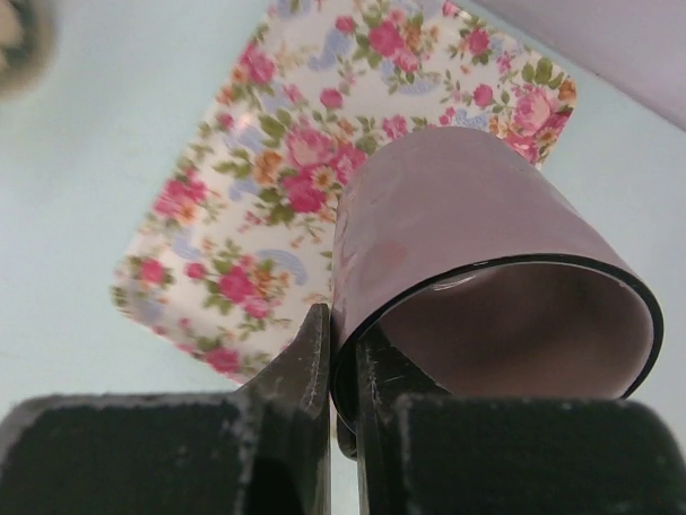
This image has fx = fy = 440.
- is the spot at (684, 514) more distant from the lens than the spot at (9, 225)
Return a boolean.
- False
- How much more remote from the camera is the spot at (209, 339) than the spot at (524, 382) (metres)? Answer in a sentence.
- Measured from the camera, the spot at (209, 339) sits behind the spot at (524, 382) by 0.157 m.
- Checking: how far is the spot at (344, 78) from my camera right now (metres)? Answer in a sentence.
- As far as I can tell, the spot at (344, 78) is 0.310 m from the camera.
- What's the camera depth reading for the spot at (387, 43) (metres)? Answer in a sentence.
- The camera sees the spot at (387, 43) at a depth of 0.310 m.
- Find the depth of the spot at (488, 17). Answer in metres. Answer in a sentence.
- Along the camera's viewing axis, the spot at (488, 17) is 0.311 m out.
